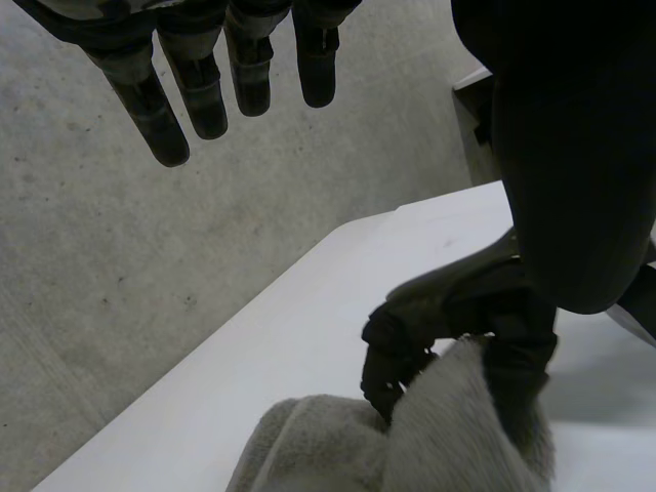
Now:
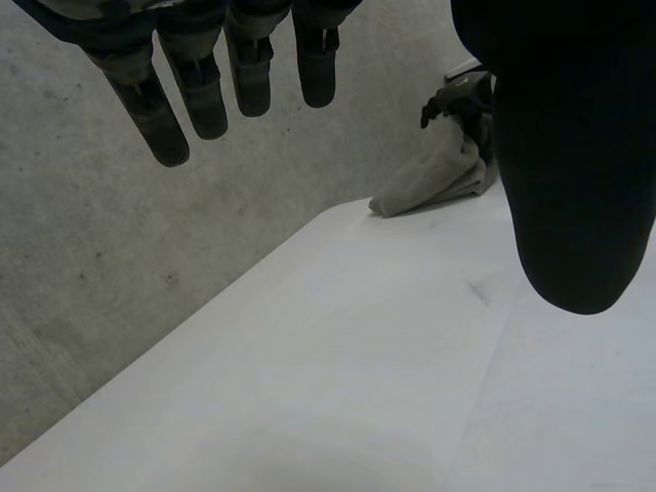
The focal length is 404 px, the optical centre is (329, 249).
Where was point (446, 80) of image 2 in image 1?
[454, 92]
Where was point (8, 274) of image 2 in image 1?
[36, 301]
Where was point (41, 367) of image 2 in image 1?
[68, 391]
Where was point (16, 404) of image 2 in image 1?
[45, 428]
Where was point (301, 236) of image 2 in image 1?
[316, 253]
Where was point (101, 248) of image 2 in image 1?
[123, 272]
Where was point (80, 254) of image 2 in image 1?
[103, 279]
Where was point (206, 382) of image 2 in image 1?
[229, 405]
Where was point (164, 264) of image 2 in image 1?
[183, 286]
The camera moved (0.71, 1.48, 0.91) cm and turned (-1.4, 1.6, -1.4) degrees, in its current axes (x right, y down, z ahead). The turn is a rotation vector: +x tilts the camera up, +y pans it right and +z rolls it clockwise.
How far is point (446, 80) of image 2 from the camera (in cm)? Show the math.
Match in image 1: (454, 92)
Lens distortion: small
Without the rotation = (454, 92) rotated by (1.4, -1.6, 1.4) degrees = (447, 85)
Parallax in y = 85 - 80 = 5 px, too small to triangulate
Depth ≈ 165.4 cm
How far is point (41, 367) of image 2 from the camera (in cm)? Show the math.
Match in image 1: (68, 391)
Lens distortion: small
Without the rotation = (68, 391) rotated by (1.4, -1.6, 1.4) degrees = (51, 376)
Parallax in x = 51 - 41 = 10 px
Pixels from centre = 51 - 329 = -278 px
Depth = (focal length · move right - pixels from centre · move ahead) / parallax = (404 · 0.71 - (-278) · 0.91) / 10 = (286.84 - (-252.98)) / 10 = 539.82 / 10 = 54.0 cm
